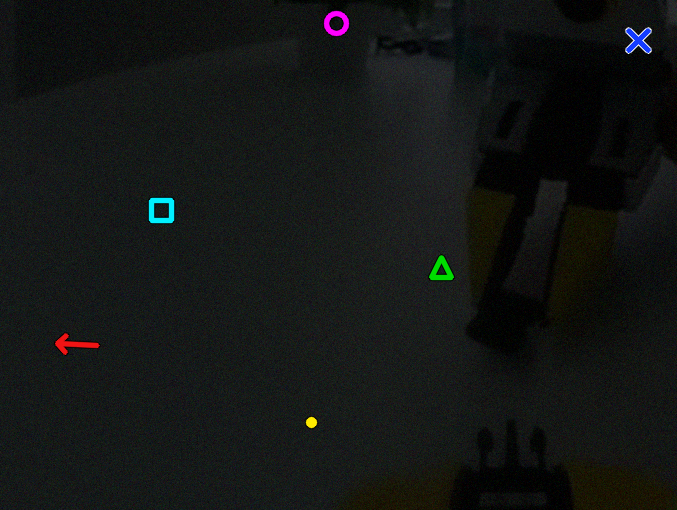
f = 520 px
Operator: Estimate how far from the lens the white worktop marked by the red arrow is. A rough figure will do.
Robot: approximately 20 centimeters
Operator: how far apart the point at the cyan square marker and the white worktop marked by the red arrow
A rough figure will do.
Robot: approximately 14 centimeters
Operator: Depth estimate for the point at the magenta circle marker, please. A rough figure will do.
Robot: approximately 87 centimeters
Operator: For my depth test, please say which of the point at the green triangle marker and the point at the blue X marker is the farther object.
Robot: the point at the green triangle marker
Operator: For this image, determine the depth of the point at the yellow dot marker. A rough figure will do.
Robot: approximately 16 centimeters
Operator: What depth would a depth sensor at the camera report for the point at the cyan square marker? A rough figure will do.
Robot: approximately 33 centimeters
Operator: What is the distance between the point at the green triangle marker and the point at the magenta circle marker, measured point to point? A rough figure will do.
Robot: approximately 75 centimeters
